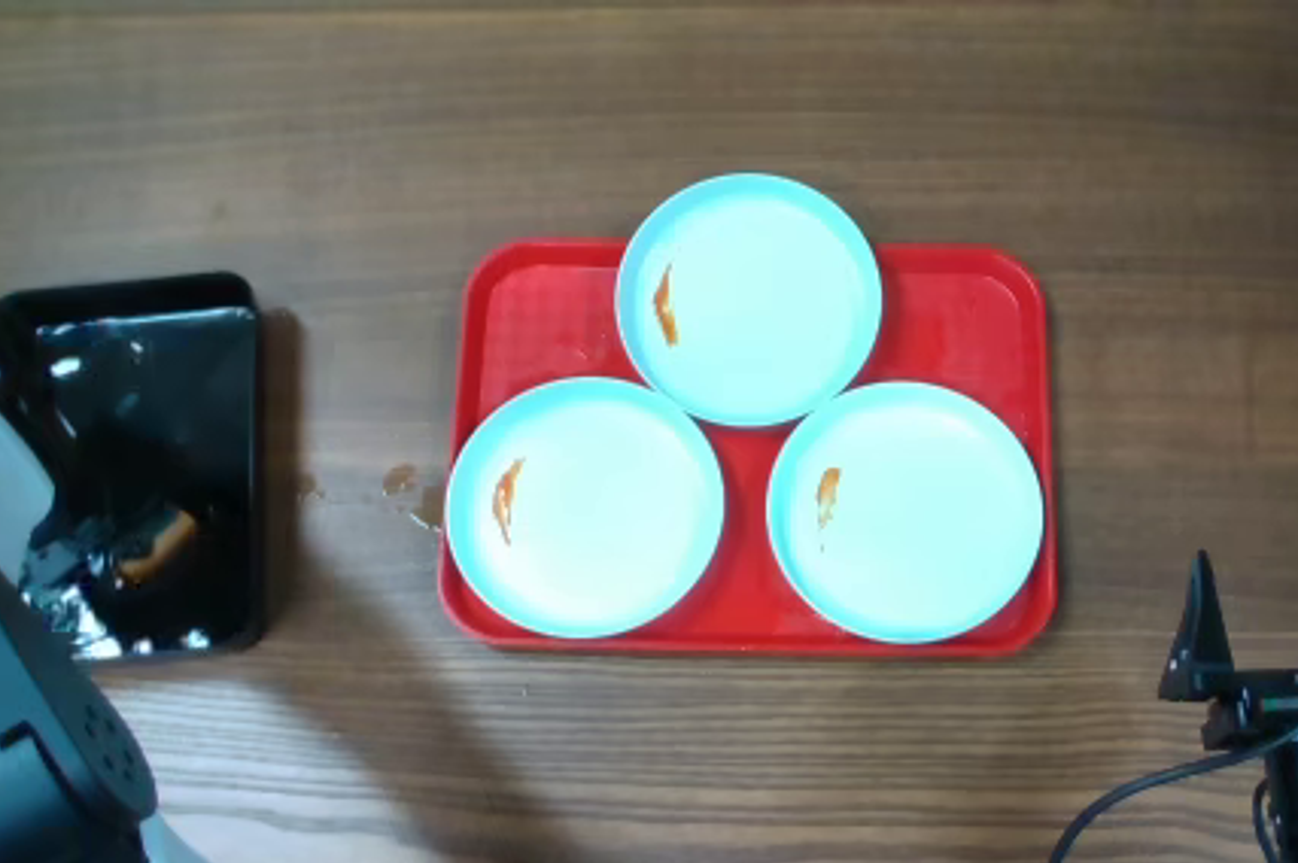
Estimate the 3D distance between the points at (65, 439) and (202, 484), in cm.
16.2
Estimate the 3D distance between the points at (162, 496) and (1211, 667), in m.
0.617
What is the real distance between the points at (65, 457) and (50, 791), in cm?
27.1
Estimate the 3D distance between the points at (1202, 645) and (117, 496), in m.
0.620
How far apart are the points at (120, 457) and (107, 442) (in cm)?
1.2
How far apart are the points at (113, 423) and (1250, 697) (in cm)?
67.4
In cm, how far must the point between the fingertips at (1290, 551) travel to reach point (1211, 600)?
6.4
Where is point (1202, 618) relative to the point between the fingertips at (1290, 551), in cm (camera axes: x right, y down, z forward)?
-5.9, 3.4, -3.7
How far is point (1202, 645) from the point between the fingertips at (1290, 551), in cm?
9.2
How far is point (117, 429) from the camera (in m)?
0.846
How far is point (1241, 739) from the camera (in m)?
0.720
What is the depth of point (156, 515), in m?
0.850
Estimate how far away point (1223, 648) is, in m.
0.694
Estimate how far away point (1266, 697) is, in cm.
68.2
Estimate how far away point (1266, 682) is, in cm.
68.4
